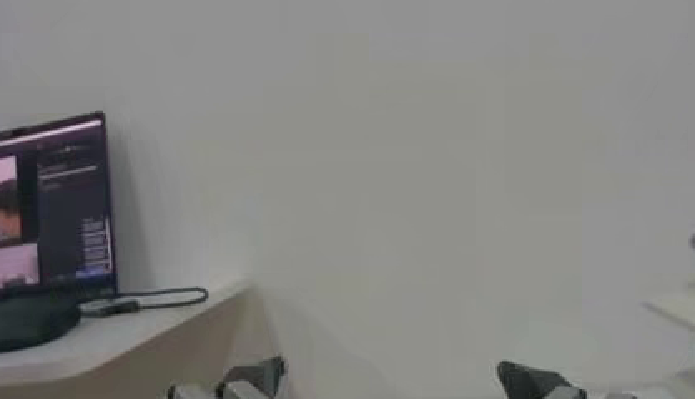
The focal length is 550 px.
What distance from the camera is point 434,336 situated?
730mm

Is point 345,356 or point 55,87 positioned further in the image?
point 55,87

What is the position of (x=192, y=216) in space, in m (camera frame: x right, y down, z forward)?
(-0.227, 0.027, 0.816)

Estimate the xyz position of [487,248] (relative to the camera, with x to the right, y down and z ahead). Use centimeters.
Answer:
(18.6, 6.5, 71.5)

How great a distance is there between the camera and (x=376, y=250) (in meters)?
0.75

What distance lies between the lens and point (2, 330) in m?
0.50

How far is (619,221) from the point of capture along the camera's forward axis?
2.216ft

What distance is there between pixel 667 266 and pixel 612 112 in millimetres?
205

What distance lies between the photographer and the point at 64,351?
0.46 meters

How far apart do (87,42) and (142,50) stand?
94 millimetres

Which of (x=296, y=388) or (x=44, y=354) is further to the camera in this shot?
(x=296, y=388)

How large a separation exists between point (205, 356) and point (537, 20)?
2.138ft

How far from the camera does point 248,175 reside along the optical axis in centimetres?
79.5

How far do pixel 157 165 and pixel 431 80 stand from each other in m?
0.42

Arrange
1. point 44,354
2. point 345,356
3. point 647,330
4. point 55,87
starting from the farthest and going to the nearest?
point 55,87 > point 345,356 > point 647,330 > point 44,354

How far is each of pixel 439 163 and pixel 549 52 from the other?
19.5 cm

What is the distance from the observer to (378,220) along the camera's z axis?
75.0 cm

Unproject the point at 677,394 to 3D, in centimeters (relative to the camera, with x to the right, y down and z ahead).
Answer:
(20.9, 12.3, 32.7)

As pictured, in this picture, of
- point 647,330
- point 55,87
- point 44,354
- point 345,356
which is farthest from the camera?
point 55,87

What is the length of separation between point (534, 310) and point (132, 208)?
0.60 meters

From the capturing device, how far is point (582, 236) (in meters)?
0.69

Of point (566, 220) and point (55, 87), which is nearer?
point (566, 220)

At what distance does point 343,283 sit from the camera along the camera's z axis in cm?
76.0
